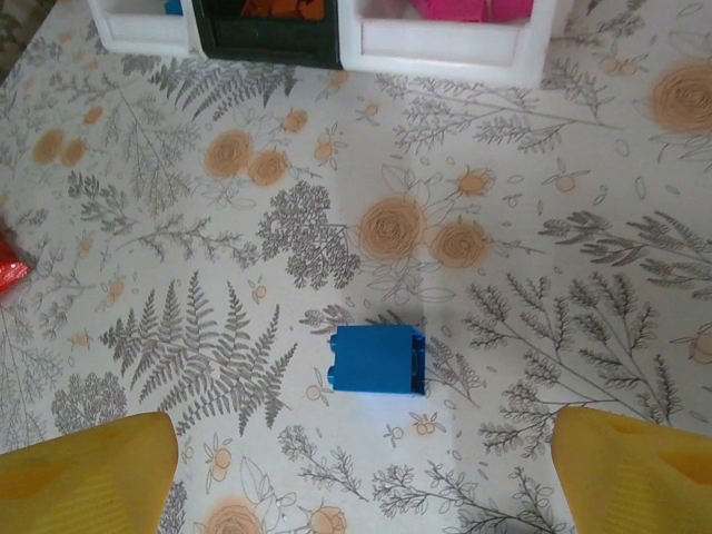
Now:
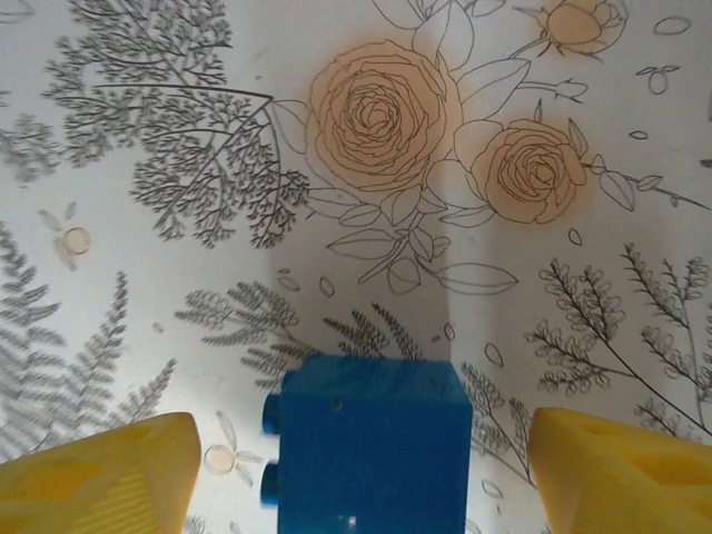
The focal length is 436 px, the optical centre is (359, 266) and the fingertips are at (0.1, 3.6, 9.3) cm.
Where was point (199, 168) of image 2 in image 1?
[314, 257]
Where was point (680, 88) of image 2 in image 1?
[523, 203]
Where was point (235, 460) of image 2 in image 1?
[321, 392]
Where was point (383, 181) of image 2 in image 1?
[392, 255]
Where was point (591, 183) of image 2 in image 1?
[487, 247]
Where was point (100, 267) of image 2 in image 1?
[269, 302]
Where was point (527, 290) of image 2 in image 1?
[460, 298]
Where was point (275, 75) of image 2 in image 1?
[347, 217]
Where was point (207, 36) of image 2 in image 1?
[321, 205]
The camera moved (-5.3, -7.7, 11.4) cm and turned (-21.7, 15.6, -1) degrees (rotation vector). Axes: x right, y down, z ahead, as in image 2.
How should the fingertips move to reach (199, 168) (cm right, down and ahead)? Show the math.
Match in image 1: (314, 257)
Lens distortion: small
Without the rotation = (314, 257) rotated by (21.7, -15.6, 1) degrees = (177, 71)
Disparity in y = 71 - 168 = -97 px
Pixels from centre = 71 - 266 = -195 px
Depth = (focal length · move down - pixels from centre · move ahead) / disparity = (436 · (-7.7) - (-195) · 11.4) / (-97) = (-3357.2 - (-2223)) / (-97) = -1134.2 / (-97) = 11.7 cm
Right of the camera = (x - centre x) · depth / focal length = (199 - 359) · 11.7 / 436 = -4.3 cm
Down from the camera = (y - centre y) · depth / focal length = (168 - 266) · 11.7 / 436 = -2.6 cm
From the fingertips = (right, down, depth) - fingertips = (-4.3, -2.6, 11.7) - (0.1, 3.6, 9.3) = (-4.4, -6.2, 2.4) cm
Would the fingertips close on that exact spot? no
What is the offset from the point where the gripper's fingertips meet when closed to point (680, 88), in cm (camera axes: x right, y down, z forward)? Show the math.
Match in image 1: (523, 203)
Lens distortion: small
Without the rotation = (523, 203) rotated by (21.7, -15.6, 1) degrees = (411, 28)
Disparity in x = 411 - 680 = -269 px
Pixels from centre = 411 - 359 = 52 px
Depth = (focal length · move right - pixels from centre · move ahead) / disparity = (436 · (-5.3) - 52 · 11.4) / (-269) = (-2310.8 - 592.8) / (-269) = -2903.6 / (-269) = 10.8 cm
Right of the camera ≈ 8.1 cm
Down from the camera ≈ -4.5 cm
From the fingertips = (right, down, depth) - fingertips = (8.1, -4.5, 10.8) - (0.1, 3.6, 9.3) = (8.0, -8.1, 1.5) cm
Would the fingertips close on that exact spot? no
